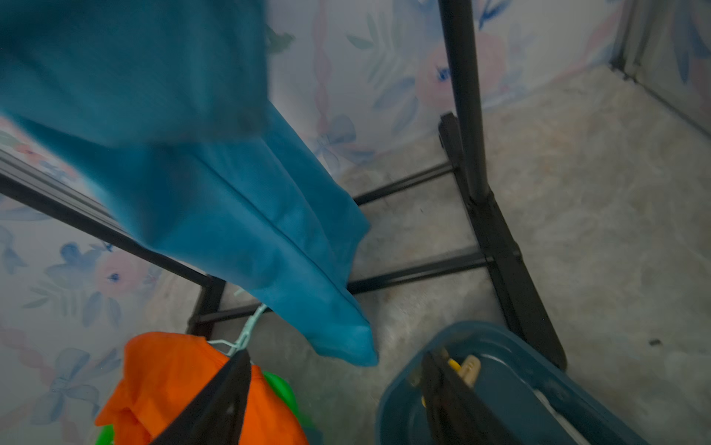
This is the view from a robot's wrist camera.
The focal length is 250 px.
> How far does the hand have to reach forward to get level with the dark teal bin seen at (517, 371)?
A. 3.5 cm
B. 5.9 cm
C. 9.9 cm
C. 9.9 cm
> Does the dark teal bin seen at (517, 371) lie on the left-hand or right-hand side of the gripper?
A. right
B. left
A. right
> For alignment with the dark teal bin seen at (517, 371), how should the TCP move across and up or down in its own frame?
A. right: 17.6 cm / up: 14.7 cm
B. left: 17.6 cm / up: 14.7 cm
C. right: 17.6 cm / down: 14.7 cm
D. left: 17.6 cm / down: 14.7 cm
C. right: 17.6 cm / down: 14.7 cm
